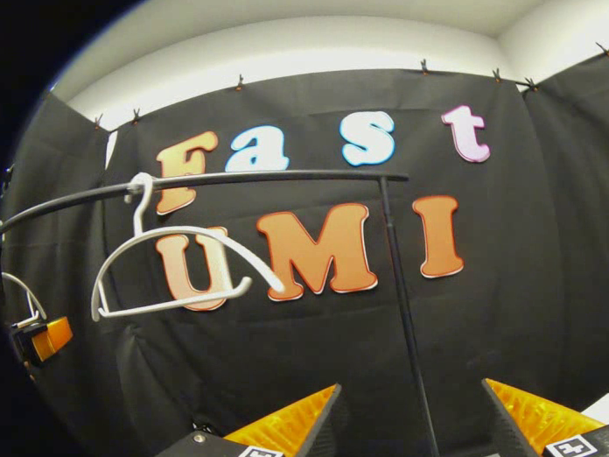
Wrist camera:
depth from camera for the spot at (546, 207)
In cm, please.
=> The spot at (546, 207) sits about 86.8 cm away.
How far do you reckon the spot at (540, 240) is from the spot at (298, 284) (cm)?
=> The distance is about 100.6 cm.
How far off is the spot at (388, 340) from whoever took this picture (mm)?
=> Estimated at 888 mm.
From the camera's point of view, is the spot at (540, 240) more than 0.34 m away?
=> yep
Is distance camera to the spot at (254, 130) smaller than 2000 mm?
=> yep
